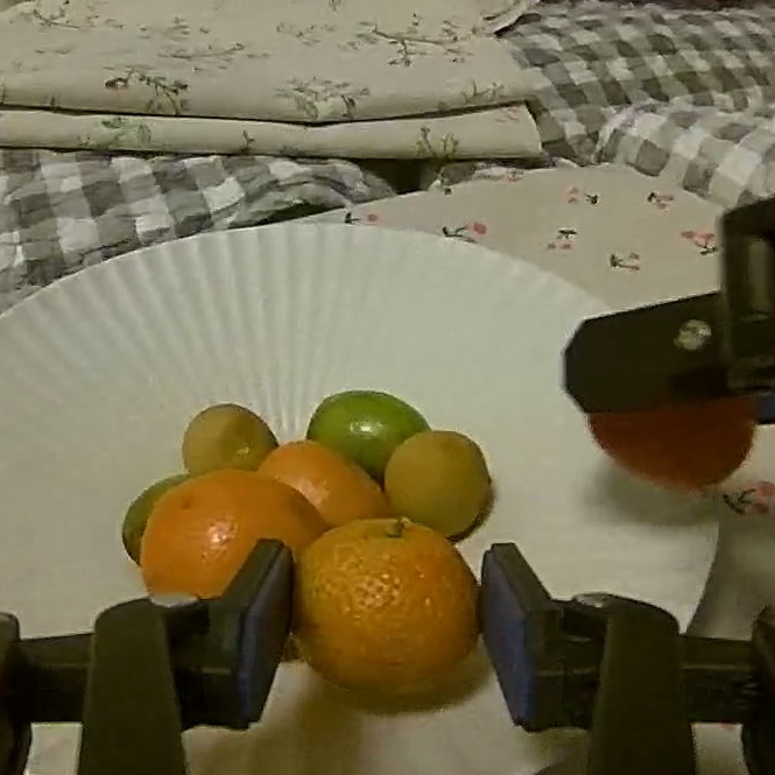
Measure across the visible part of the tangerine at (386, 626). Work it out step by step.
Real span ≈ 3.3 cm
Endpoints: (385, 699), (390, 517)
Apparent span = √((390 - 385)² + (699 - 517)²) = 182 px
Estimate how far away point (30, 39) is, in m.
0.436
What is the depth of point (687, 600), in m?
0.168
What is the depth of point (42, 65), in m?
0.372
